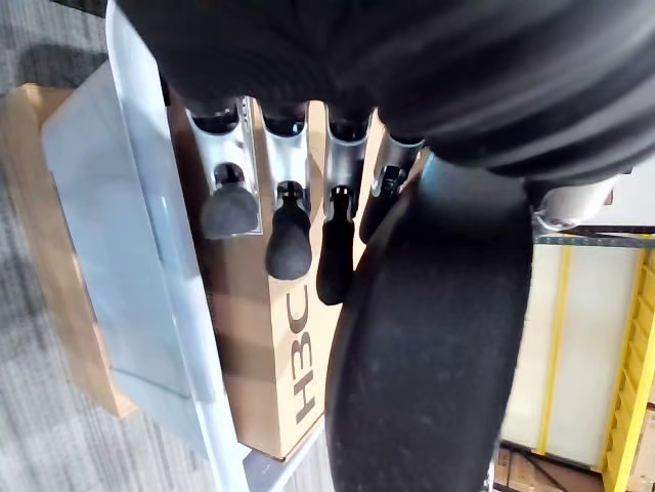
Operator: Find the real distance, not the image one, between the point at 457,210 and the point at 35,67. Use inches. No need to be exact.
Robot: ~27in
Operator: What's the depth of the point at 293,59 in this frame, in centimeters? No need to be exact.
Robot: ~6cm
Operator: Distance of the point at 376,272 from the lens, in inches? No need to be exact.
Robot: ~4in
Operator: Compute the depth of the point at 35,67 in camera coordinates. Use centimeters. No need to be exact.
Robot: ~48cm
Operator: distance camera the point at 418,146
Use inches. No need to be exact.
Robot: ~5in
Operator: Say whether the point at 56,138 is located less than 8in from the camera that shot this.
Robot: No
